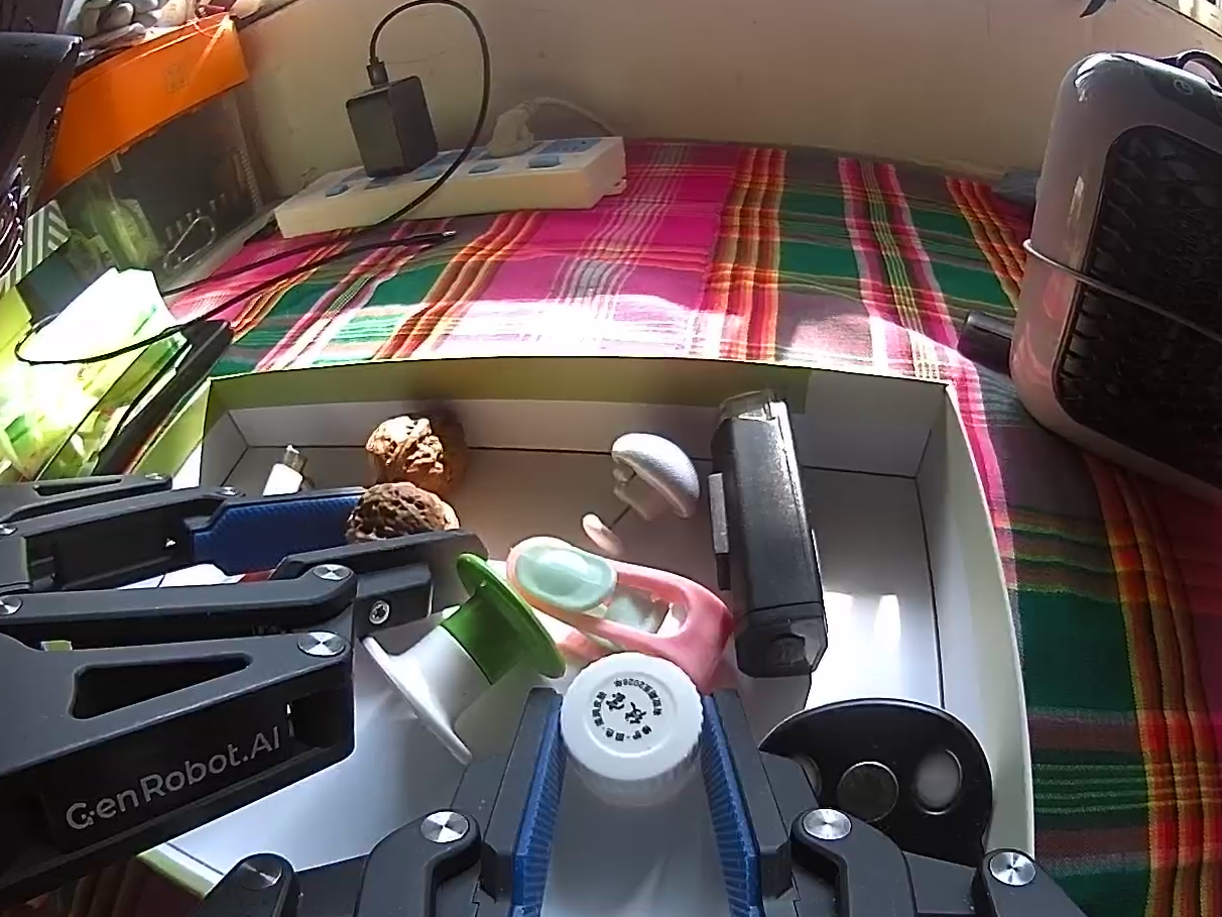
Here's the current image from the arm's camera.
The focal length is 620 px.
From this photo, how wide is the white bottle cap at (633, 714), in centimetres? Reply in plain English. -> Width-wise, the white bottle cap at (633, 714) comes in at 2.6 cm.
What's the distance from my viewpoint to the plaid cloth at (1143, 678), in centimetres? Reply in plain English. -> The z-distance from the camera to the plaid cloth at (1143, 678) is 12.0 cm.
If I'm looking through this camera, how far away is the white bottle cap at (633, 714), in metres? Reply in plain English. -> The z-distance from the camera to the white bottle cap at (633, 714) is 0.113 m.
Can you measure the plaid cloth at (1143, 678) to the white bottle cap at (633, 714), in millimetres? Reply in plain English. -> The estimated distance from the white bottle cap at (633, 714) to the plaid cloth at (1143, 678) is 137 mm.
